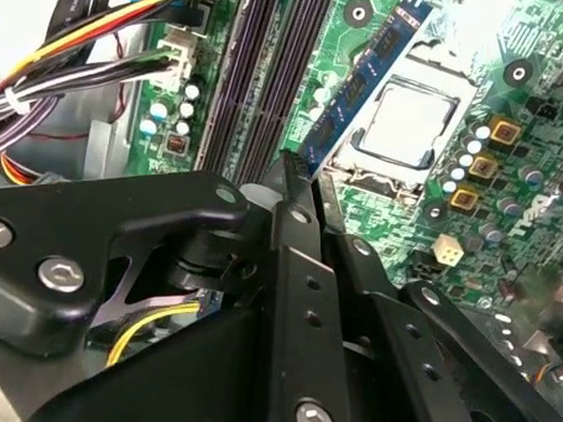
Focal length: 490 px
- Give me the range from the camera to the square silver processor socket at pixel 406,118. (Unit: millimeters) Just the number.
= 222
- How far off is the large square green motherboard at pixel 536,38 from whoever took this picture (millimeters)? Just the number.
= 209
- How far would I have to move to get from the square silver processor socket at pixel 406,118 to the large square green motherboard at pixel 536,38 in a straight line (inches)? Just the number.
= 2.4
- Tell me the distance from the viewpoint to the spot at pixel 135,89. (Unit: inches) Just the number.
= 9.1
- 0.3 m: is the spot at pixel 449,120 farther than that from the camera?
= no
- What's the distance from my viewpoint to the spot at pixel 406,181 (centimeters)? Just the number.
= 24.2
